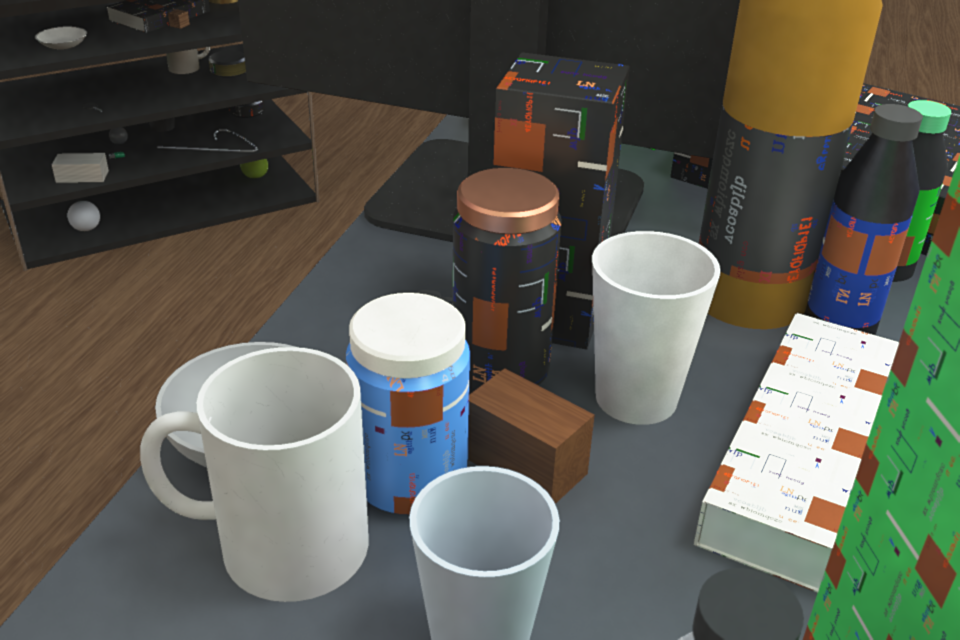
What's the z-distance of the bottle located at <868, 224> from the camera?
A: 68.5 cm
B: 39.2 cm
A
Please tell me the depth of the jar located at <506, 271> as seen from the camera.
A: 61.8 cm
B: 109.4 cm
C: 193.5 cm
A
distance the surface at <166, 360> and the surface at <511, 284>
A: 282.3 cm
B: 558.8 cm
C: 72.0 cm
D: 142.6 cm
D
